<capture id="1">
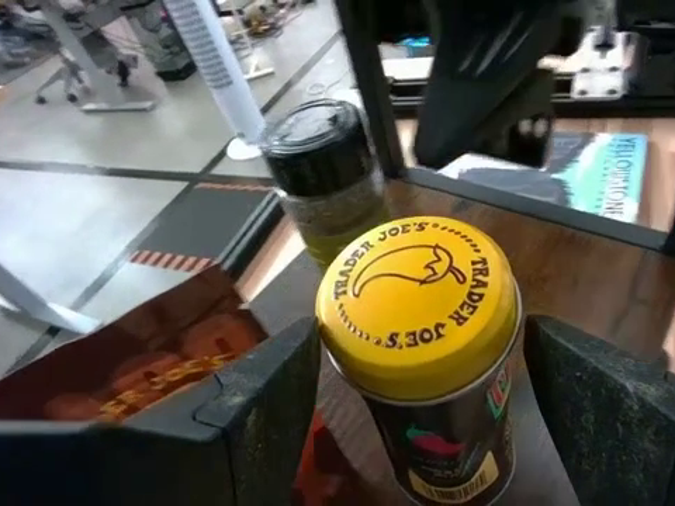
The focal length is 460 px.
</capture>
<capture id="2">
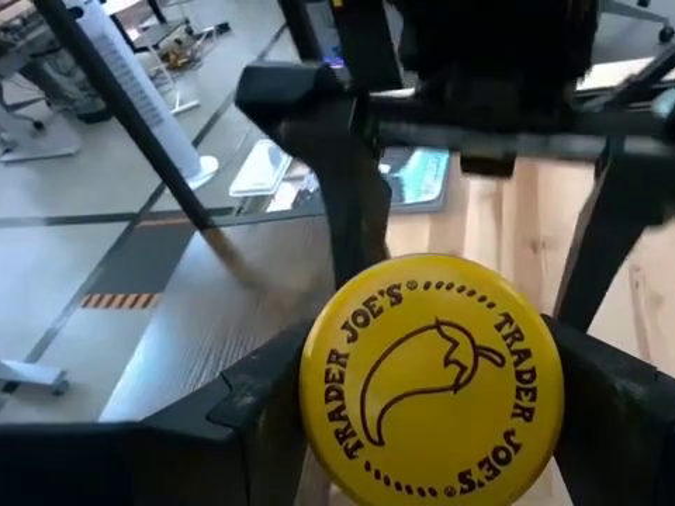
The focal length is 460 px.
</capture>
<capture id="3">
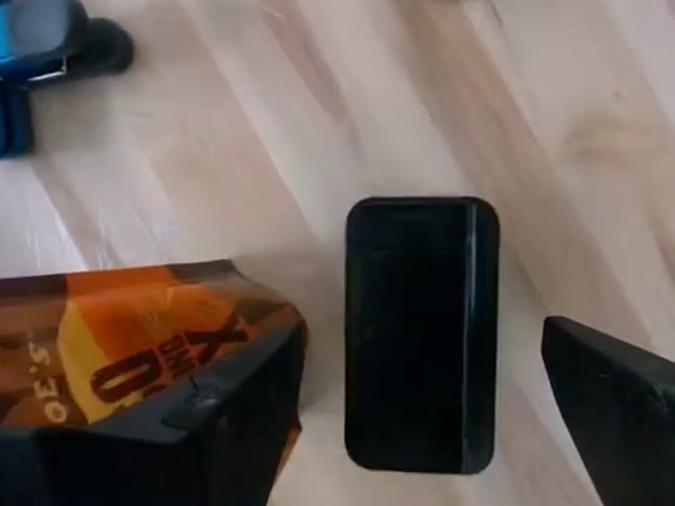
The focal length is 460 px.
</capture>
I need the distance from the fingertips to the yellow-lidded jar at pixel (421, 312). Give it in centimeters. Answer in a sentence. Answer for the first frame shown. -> Distance from the claw tips to the yellow-lidded jar at pixel (421, 312) is estimated at 1.4 centimetres.
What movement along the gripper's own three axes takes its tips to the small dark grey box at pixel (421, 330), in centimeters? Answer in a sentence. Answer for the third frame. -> The move that takes the tool tip to the small dark grey box at pixel (421, 330), in its own frame, is 0.3 centimetres to the left, 1.0 centimetres up and 1.6 centimetres back.
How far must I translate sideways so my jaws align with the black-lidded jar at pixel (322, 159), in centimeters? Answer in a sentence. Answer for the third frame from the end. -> Laterally, the black-lidded jar at pixel (322, 159) lies away from the gripper tips by 3.4 centimetres to the left.
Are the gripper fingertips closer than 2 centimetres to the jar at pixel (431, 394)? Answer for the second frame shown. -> No
